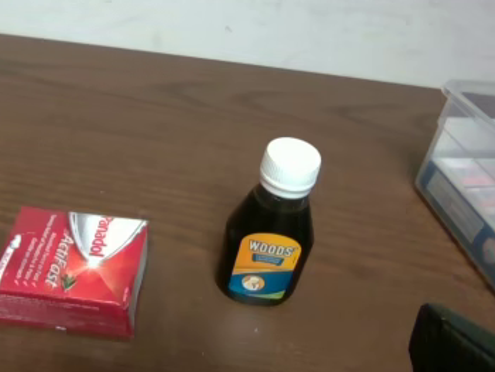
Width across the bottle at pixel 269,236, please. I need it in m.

0.047m

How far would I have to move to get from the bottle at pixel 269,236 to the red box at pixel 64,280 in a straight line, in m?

0.119m

